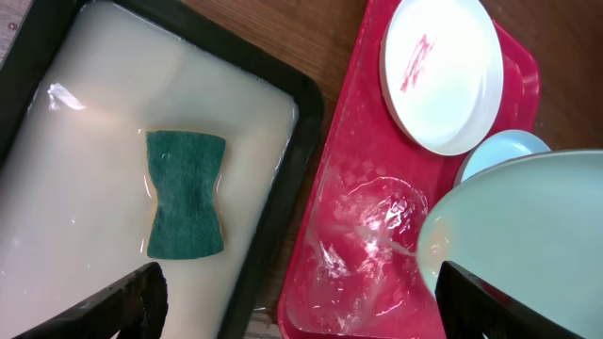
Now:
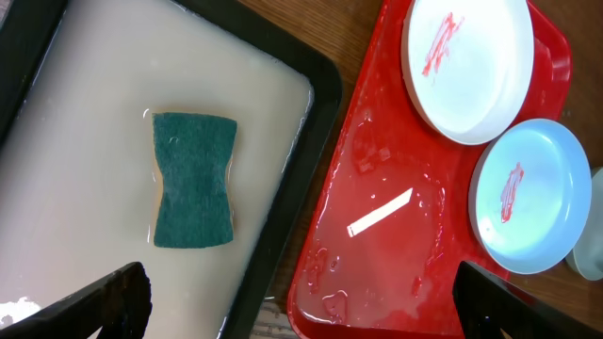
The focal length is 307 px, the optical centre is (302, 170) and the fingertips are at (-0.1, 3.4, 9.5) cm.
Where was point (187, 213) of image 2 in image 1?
[179, 225]
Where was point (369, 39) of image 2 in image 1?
[349, 59]
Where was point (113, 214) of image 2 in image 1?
[108, 227]
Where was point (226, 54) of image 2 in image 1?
[215, 75]
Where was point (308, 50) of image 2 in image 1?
[291, 70]
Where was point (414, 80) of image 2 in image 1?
[392, 95]
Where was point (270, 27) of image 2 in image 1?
[254, 50]
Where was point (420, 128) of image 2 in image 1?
[401, 141]
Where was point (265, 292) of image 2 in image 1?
[255, 300]
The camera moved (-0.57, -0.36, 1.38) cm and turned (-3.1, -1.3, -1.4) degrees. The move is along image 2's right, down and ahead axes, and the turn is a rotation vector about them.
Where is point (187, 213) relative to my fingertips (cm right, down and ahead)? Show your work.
Match in image 1: (179, 225)
Lens distortion: small
Corrected for the turn = (179, 225) rotated by (3.1, 1.3, 1.4) degrees = (187, 205)
Shift in y = 205 − 213 = -8 px, too small to triangulate
Estimated depth ≈ 20.1 cm
Right of the camera = (x − centre x) × depth / focal length = (187 − 302) × 20.1 / 307 = -7.5 cm
Down from the camera = (y − centre y) × depth / focal length = (213 − 170) × 20.1 / 307 = 2.8 cm
Offset = (right, down, depth) − fingertips = (-7.5, 2.8, 20.1) − (-0.1, 3.4, 9.5) = (-7.4, -0.6, 10.6) cm
Would closing now pinch that exact spot? no
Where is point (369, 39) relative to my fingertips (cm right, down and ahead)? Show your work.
Match in image 1: (349, 59)
Lens distortion: small
Corrected for the turn = (349, 59) rotated by (3.1, 1.3, 1.4) degrees = (360, 41)
Shift in x = 360 − 369 = -9 px, too small to triangulate
Estimated depth ≈ 27.9 cm
Right of the camera = (x − centre x) × depth / focal length = (369 − 302) × 27.9 / 307 = 6.1 cm
Down from the camera = (y − centre y) × depth / focal length = (39 − 170) × 27.9 / 307 = -11.9 cm
Offset = (right, down, depth) − fingertips = (6.1, -11.9, 27.9) − (-0.1, 3.4, 9.5) = (6.2, -15.3, 18.4) cm
Would closing now pinch that exact spot? no
